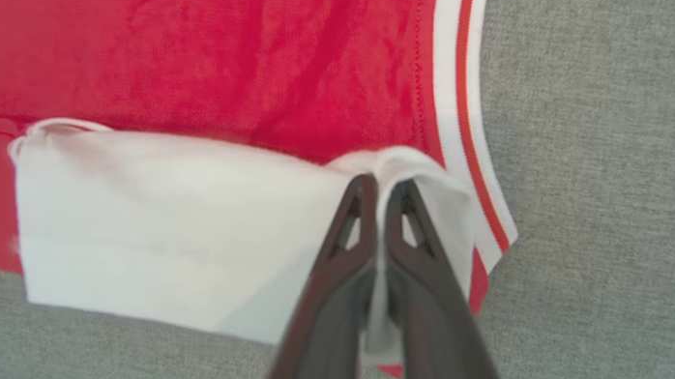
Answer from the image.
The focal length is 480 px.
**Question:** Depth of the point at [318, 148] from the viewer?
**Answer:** Approximately 15.9 centimetres.

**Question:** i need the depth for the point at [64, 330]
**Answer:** Estimated at 19.7 centimetres.

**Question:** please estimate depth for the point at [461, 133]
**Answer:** Somewhere near 15.1 centimetres.

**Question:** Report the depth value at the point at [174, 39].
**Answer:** Its depth is about 15.6 centimetres.

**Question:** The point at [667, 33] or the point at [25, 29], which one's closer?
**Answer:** The point at [667, 33] is in front.

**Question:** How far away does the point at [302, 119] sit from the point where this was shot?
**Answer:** It's about 15.7 centimetres away.

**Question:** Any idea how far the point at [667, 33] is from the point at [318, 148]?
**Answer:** I'd say 11.8 centimetres.

